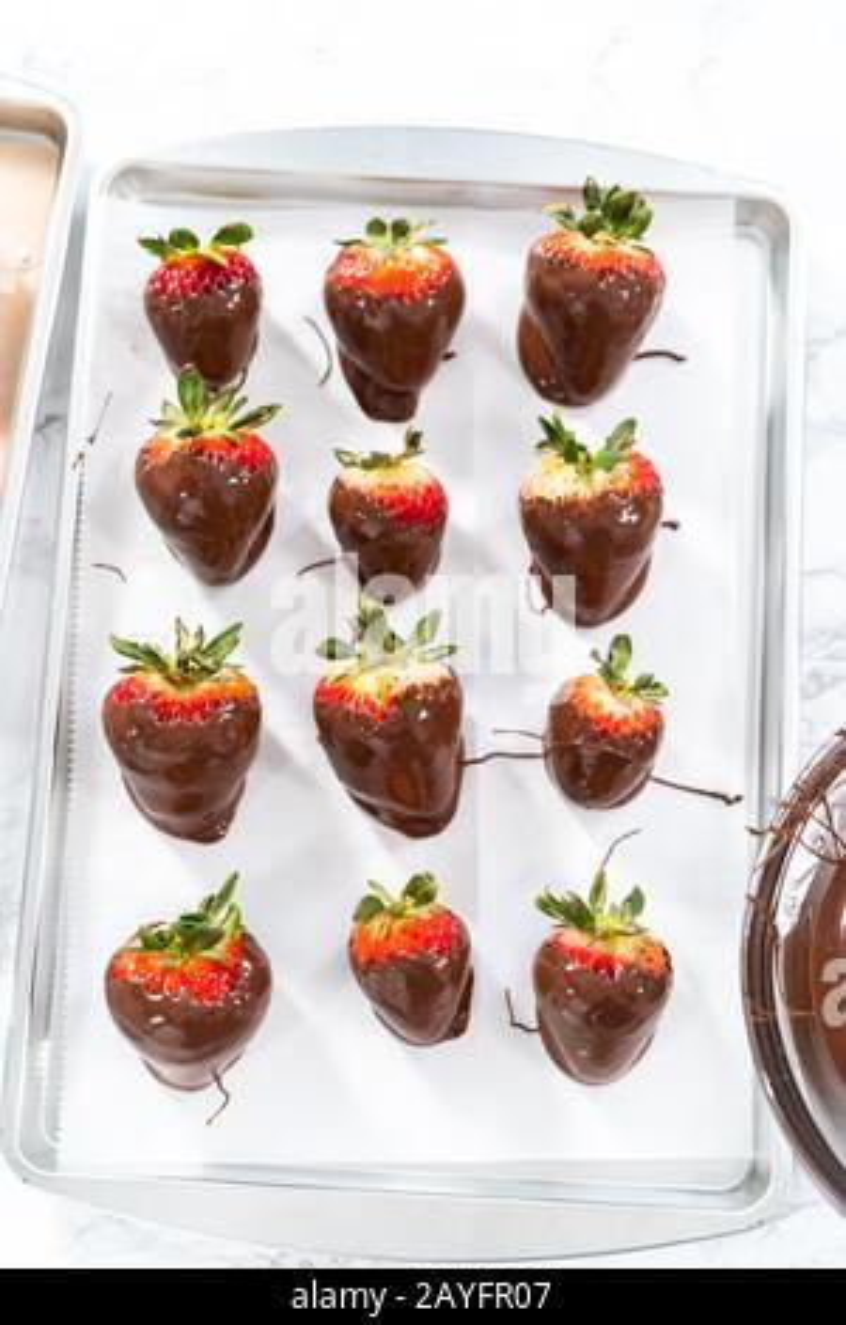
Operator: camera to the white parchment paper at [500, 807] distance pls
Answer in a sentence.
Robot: The white parchment paper at [500, 807] lies at roughly 33.5 inches from the camera.
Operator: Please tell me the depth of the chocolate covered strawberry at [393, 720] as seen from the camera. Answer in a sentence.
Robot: Looking through the camera, the chocolate covered strawberry at [393, 720] is about 32.1 inches away.
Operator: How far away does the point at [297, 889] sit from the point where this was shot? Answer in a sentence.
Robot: From where the picture was taken, the point at [297, 889] is about 33.3 inches away.
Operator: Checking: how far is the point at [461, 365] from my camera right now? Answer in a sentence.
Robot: The point at [461, 365] lies at roughly 34.1 inches from the camera.
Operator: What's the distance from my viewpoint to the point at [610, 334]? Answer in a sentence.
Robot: Relative to the camera, the point at [610, 334] sits at a depth of 33.2 inches.
